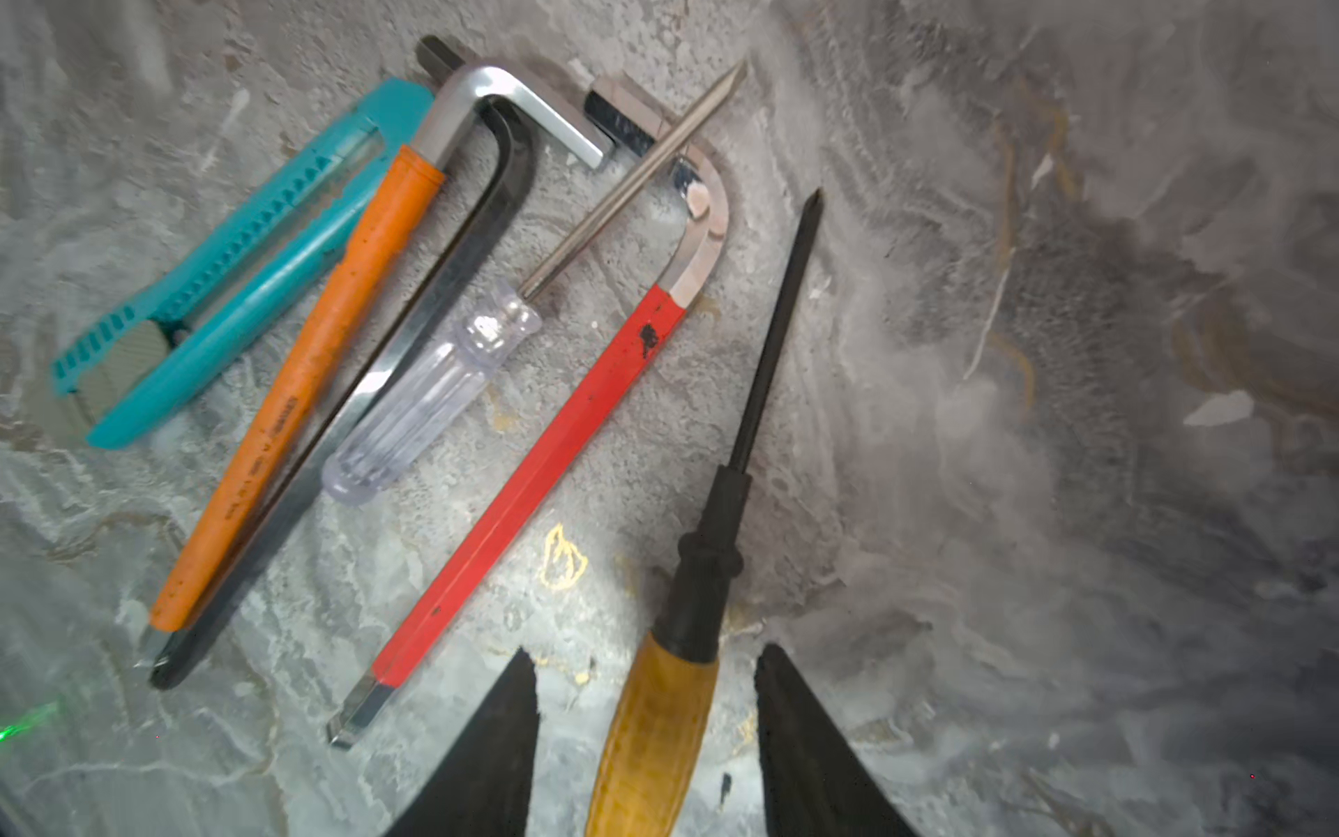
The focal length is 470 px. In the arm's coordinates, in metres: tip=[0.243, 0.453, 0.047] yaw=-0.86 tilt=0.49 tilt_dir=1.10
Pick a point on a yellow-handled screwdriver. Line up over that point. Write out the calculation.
Yellow-handled screwdriver: pixel (651, 731)
Where the gripper would land: (647, 630)
Error right in the picture ≈ 0.001 m
Error up in the picture ≈ -0.021 m
Picture right, in the arm's axes = (cos(yaw), sin(yaw)) = (cos(-0.86), sin(-0.86)) = (0.652, -0.758)
Picture up, in the arm's axes = (-sin(yaw), cos(yaw)) = (0.758, 0.652)
Move = error right × picture right + error up × picture up = 0.001 × (0.652, -0.758) + (-0.021) × (0.758, 0.652) = (-0.015, -0.014) m
Goal = tip + move = (0.243, 0.453) + (-0.015, -0.014) = (0.228, 0.439) m
Distance to move = √((-0.015)² + (-0.014)²) = 0.021 m
Lined up before the move (within 0.02 m)? 0.021 ≥ 0.02, so no
